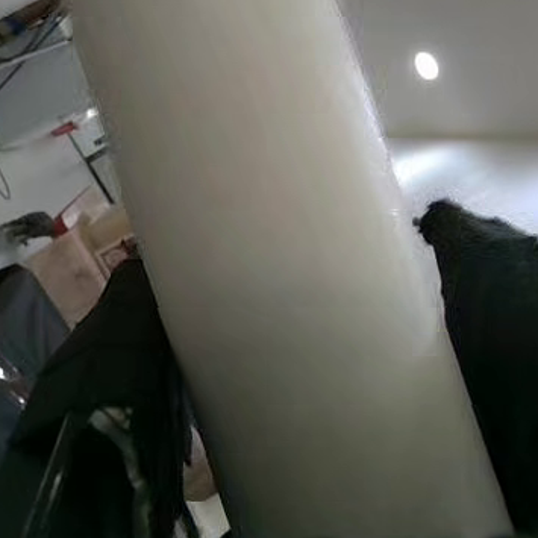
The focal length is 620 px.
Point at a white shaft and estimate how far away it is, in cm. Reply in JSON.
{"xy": [299, 306], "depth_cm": 6.2}
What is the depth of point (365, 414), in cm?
6.2
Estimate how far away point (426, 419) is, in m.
0.063
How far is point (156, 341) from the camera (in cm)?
6.8
